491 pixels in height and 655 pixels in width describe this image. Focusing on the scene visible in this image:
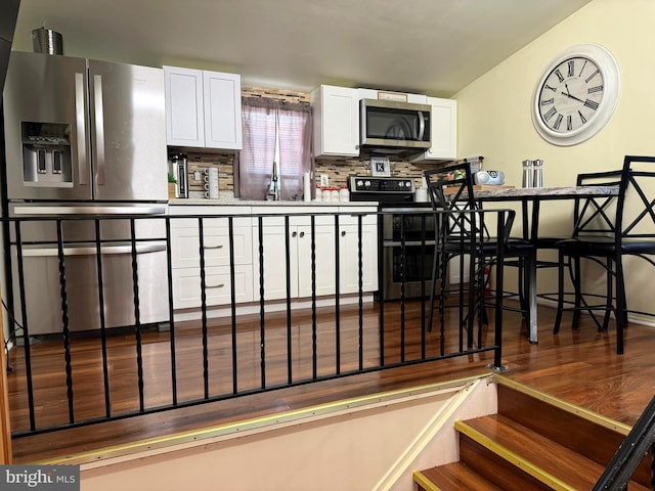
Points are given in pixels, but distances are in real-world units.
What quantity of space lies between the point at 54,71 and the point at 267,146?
176cm

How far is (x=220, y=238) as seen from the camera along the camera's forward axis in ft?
10.5

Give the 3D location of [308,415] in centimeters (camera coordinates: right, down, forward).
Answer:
(-7, 66, 163)

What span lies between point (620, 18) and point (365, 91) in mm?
2007

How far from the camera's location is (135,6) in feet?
9.05

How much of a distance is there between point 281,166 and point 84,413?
2804mm

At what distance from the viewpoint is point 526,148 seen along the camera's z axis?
12.1ft

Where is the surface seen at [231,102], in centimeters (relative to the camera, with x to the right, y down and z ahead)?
(-78, -117, 343)

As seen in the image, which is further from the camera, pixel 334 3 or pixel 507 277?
pixel 507 277

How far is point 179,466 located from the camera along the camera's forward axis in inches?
58.3

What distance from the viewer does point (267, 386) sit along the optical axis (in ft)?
5.67

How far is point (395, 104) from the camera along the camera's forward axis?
4.06 m

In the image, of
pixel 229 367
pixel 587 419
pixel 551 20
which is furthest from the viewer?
pixel 551 20

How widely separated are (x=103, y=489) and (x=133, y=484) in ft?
0.29

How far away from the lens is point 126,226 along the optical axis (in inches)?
112

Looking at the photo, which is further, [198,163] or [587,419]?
[198,163]

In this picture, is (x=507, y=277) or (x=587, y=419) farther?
(x=507, y=277)

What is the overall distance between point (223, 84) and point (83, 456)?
286 cm

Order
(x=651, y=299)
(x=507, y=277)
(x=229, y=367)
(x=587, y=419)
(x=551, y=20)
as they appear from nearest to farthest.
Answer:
(x=587, y=419), (x=229, y=367), (x=651, y=299), (x=551, y=20), (x=507, y=277)

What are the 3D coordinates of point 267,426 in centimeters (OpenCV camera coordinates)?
(-22, 68, 157)

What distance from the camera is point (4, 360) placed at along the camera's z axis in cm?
126

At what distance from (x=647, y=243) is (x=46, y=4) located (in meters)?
3.84

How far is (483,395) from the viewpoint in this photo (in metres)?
1.93
